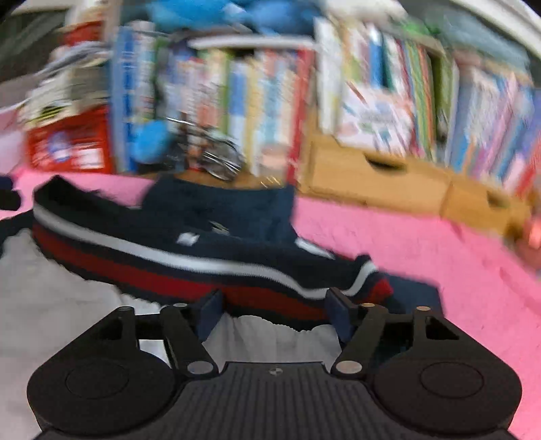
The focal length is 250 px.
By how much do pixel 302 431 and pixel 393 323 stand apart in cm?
5.6

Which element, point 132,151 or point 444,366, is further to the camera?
point 132,151

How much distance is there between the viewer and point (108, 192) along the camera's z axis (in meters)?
0.345

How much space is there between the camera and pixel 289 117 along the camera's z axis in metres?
0.362

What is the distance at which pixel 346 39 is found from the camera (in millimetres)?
305

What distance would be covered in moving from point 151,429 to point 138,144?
1.382ft

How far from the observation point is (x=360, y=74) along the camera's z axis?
0.332m

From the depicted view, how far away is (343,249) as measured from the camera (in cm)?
28.1

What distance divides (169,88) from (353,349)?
44.5cm

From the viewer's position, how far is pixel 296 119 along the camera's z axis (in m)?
0.357

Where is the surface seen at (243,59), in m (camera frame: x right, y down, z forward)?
(-0.053, -0.277, 0.331)

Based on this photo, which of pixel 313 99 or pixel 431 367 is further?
pixel 313 99

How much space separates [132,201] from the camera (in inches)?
12.93

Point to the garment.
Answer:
(189, 250)

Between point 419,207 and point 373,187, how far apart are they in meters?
0.086

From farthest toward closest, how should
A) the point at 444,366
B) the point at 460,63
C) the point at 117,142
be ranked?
the point at 117,142
the point at 460,63
the point at 444,366

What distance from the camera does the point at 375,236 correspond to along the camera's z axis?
313 millimetres

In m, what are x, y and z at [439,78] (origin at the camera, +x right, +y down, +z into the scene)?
(0.275, -0.261, 0.298)
